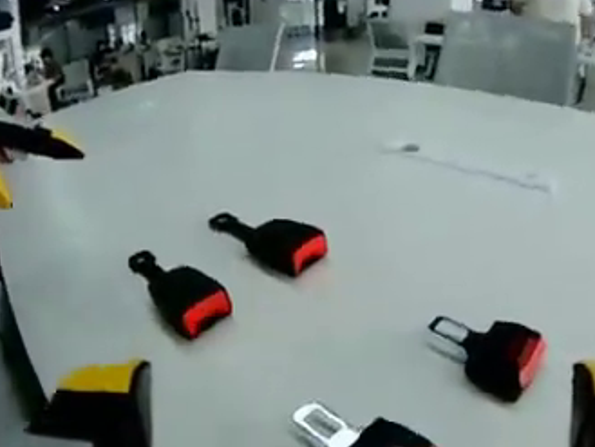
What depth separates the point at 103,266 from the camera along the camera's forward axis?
0.392 metres

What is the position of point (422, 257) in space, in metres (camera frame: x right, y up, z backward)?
(0.122, -0.035, -0.362)

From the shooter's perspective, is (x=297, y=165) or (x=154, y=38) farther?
(x=154, y=38)

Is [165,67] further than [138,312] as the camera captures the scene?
Yes

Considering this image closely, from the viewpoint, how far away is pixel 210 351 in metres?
0.284

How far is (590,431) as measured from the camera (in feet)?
0.195

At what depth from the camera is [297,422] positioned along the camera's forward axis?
224 millimetres

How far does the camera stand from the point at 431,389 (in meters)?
0.234

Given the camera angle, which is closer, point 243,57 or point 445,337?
point 445,337

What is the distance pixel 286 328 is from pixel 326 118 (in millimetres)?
610

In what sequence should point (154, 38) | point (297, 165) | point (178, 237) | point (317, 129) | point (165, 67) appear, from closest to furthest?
point (178, 237) → point (297, 165) → point (317, 129) → point (165, 67) → point (154, 38)

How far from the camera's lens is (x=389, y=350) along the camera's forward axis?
0.270 metres

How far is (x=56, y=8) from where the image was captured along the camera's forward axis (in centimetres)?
485.0

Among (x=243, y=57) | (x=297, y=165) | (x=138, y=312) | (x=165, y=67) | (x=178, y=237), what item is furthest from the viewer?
(x=165, y=67)

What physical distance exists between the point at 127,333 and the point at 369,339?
0.206 meters

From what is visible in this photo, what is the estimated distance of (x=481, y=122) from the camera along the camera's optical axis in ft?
2.444

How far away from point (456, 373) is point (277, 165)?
437 millimetres

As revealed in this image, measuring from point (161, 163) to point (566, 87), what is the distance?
1.081 meters

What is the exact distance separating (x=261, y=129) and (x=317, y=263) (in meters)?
0.485

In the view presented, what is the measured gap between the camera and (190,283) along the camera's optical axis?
1.023 feet

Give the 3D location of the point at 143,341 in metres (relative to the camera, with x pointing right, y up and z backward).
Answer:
(-0.132, -0.100, -0.296)

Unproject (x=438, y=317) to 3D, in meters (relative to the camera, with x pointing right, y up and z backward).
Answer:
(0.107, -0.074, -0.276)

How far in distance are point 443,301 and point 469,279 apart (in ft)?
0.134
